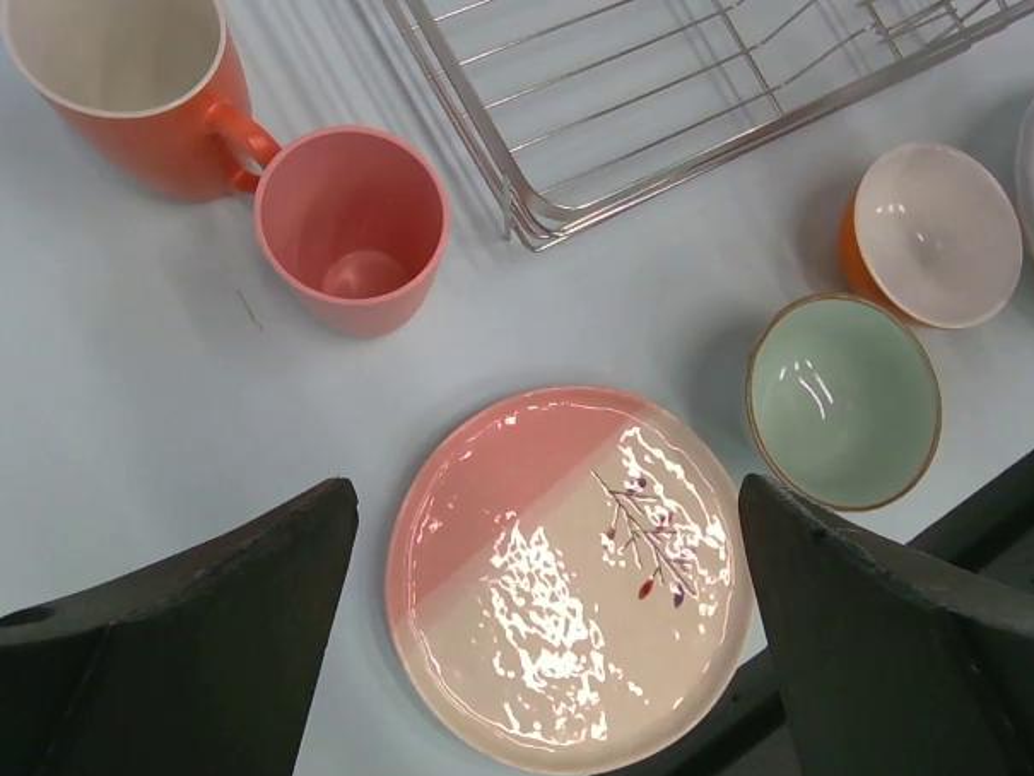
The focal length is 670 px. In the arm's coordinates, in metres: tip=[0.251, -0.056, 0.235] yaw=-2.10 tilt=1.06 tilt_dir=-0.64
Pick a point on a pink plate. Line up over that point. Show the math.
Pink plate: pixel (569, 575)
Going straight down, the gripper lands at: (472, 517)
Error right in the picture ≈ 0.054 m
Error up in the picture ≈ -0.031 m
Picture right, in the arm's axes = (cos(yaw), sin(yaw)) = (cos(-2.10), sin(-2.10)) = (-0.505, -0.863)
Picture up, in the arm's axes = (-sin(yaw), cos(yaw)) = (0.863, -0.505)
Move = error right · picture right + error up · picture up = 0.054 · (-0.505, -0.863) + (-0.031) · (0.863, -0.505) = (-0.054, -0.031) m
Goal = tip + move = (0.251, -0.056) + (-0.054, -0.031) = (0.197, -0.087) m
Distance to move = √((-0.054)² + (-0.031)²) = 0.062 m
Lined up before moving (within 0.02 m)? 0.062 ≥ 0.02, so no
